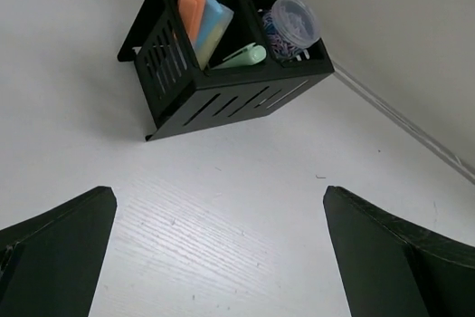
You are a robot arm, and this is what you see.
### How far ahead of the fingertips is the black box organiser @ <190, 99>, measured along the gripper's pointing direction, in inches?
6.0

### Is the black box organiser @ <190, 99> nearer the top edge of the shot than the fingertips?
yes

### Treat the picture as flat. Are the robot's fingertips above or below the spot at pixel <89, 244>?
above

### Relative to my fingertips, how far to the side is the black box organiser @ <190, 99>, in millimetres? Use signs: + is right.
-30

